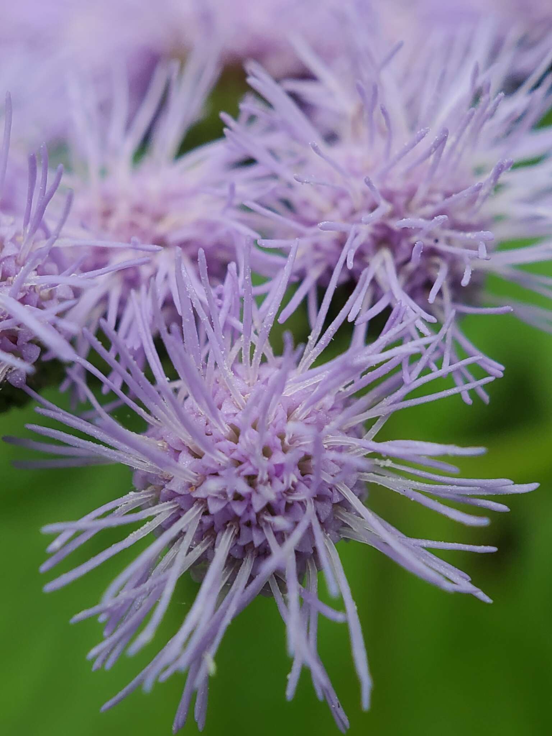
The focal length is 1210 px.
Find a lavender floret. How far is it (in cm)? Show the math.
Location: (254, 475)
Edge pixels: (74, 619), (450, 321)
Size in the image = √((450 - 74)² + (619 - 321)²) = 480 px
True size ≈ 1.1 cm
Depth = focal length · true size / size in the image = 1210 · 1.1 / 480 = 2.8 cm
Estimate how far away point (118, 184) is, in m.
0.04
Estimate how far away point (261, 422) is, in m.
0.03
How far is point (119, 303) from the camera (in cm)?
3.3
